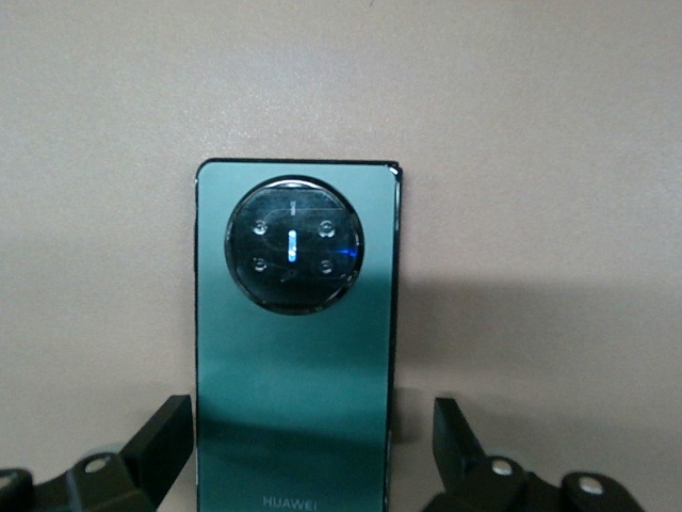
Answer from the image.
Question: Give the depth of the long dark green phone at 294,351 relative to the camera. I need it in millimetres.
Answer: 144 millimetres

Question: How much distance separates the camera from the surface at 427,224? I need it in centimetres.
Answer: 15.2 centimetres

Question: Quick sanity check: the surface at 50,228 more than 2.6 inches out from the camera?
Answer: yes

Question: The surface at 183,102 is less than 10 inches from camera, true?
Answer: yes

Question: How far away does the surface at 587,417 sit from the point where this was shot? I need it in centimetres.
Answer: 15.3 centimetres

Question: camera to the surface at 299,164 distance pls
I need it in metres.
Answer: 0.139 metres

